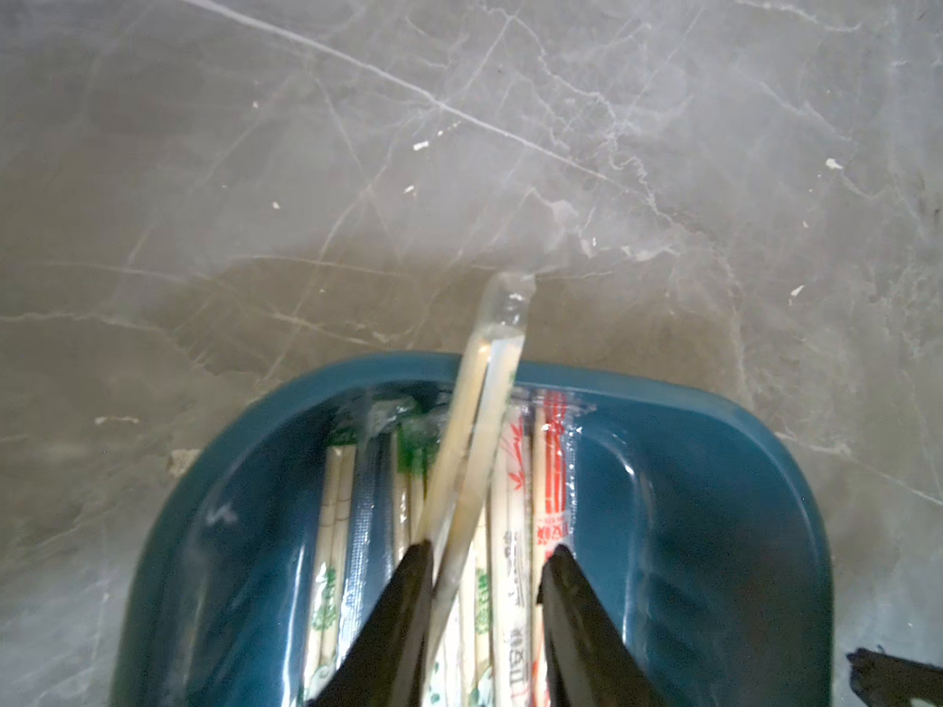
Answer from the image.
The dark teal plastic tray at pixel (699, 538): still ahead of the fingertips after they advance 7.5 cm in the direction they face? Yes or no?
no
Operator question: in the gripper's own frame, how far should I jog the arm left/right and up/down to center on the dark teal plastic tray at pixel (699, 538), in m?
0.076 m to the right / 0.030 m down
